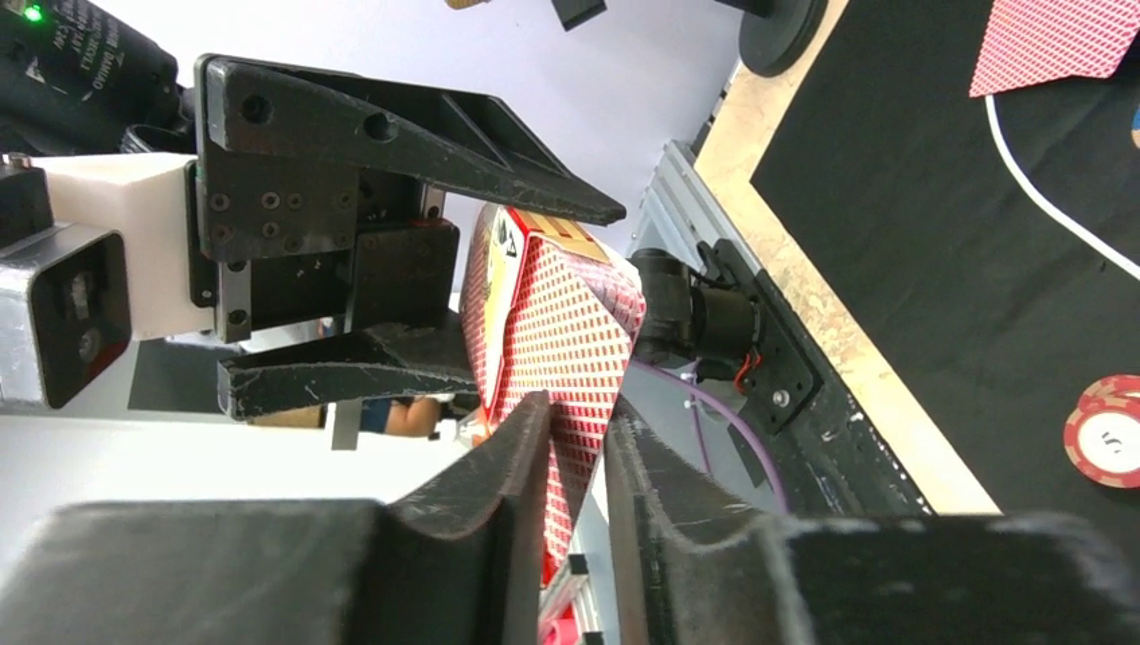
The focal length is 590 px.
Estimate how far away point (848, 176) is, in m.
0.444
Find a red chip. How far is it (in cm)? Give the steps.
Position in the image: (1103, 426)
Edge pixels: (1101, 397), (1101, 483)
Apparent size = 483 - 397 = 86 px
True size ≈ 3.9 cm
Depth = focal length × true size / apparent size = 590 × 3.9 / 86 = 26.8 cm
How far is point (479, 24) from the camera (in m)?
0.587
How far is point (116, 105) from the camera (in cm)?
20.2
